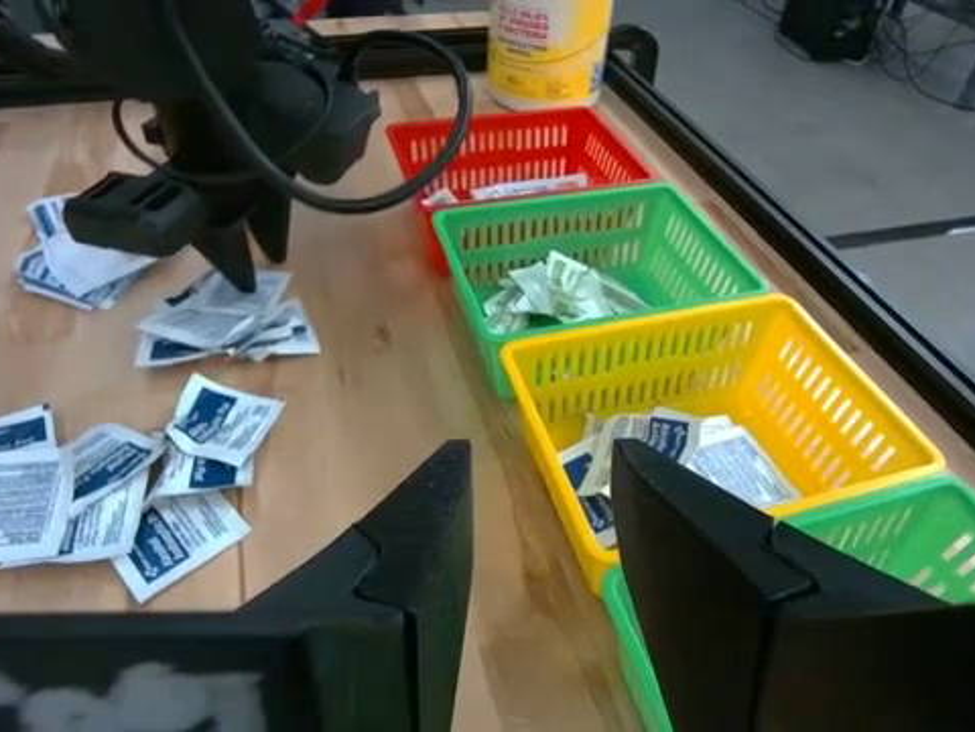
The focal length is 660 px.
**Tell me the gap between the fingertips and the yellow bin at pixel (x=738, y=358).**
264mm

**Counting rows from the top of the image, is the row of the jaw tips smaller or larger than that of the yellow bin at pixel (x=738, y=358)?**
larger

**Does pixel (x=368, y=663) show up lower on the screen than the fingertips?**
yes

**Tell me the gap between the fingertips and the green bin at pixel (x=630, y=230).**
333mm

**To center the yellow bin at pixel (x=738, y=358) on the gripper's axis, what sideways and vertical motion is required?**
116mm right, 63mm down

